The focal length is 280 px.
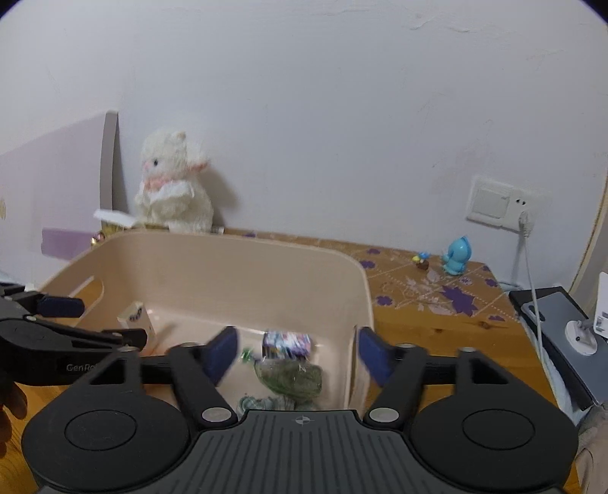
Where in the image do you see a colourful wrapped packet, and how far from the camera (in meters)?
(287, 344), 0.280 meters

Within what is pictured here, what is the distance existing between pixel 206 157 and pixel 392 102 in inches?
13.18

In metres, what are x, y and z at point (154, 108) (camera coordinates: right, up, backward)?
(-0.320, 0.340, -0.477)

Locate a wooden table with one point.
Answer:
[437,304]

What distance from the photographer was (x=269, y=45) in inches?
15.40

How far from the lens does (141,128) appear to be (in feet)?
1.66

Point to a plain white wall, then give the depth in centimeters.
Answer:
(323,114), 44.6 centimeters

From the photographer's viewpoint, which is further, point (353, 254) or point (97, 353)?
point (353, 254)

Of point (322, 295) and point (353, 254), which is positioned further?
point (353, 254)

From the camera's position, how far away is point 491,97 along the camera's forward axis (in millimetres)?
359

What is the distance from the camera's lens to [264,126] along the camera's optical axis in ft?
1.55

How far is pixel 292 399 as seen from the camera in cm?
23.1

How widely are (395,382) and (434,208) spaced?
1.625 feet

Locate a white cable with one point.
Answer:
[532,289]

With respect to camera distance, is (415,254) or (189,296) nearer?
(189,296)

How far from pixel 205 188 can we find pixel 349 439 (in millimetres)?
586

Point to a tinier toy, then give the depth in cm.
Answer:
(421,262), 47.8 cm

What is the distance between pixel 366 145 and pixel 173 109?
0.40 m

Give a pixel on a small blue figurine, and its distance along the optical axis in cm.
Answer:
(458, 257), 44.6 cm

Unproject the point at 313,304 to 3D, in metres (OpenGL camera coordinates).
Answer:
(0.010, -0.038, -0.292)

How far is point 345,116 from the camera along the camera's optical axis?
44.1 cm

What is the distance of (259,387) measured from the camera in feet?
0.84

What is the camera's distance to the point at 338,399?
9.31 inches
